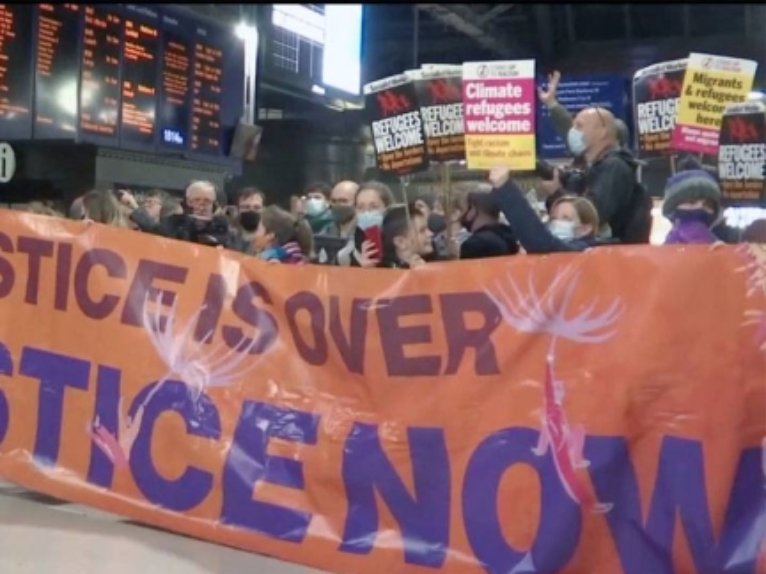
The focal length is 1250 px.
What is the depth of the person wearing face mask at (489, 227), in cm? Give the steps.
Edge pixels: (485, 186), (485, 257)
True size ≈ 32.7 cm
Size in pixels = 257 - 186 = 71 px
Depth = focal length × true size / size in pixels = 1250 × 32.7 / 71 = 575.7 cm
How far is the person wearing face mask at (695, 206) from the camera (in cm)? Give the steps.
Edge pixels: (691, 169), (691, 243)
True size ≈ 31.3 cm
Size in pixels = 243 - 169 = 74 px
Depth = focal length × true size / size in pixels = 1250 × 31.3 / 74 = 528.7 cm
